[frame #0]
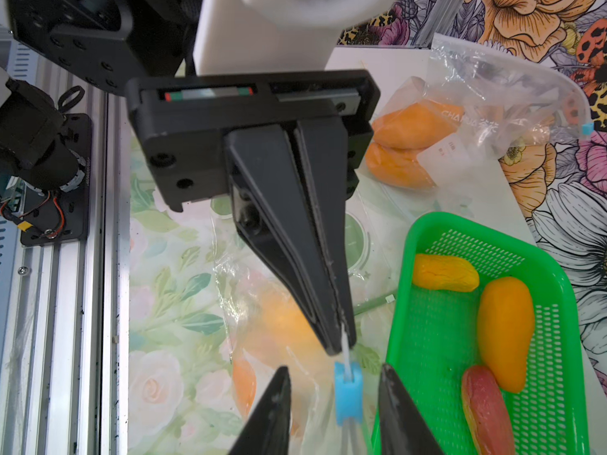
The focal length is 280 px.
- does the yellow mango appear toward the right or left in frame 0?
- right
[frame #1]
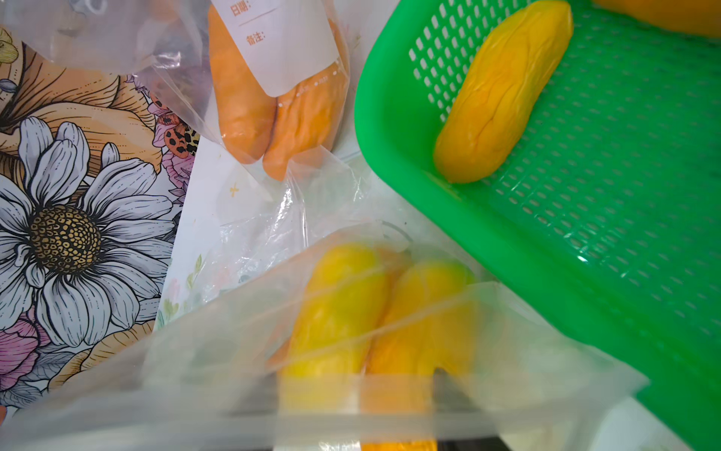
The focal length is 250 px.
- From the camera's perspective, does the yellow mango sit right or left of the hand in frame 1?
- right
